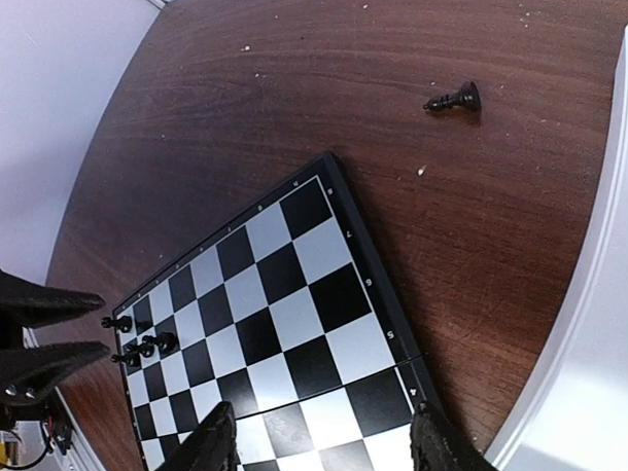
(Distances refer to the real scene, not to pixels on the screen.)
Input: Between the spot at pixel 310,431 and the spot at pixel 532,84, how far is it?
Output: Around 25.6cm.
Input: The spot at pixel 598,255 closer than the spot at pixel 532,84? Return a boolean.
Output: True
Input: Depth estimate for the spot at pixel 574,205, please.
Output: Around 15.5cm.
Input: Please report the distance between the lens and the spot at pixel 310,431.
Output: Around 18.4cm.
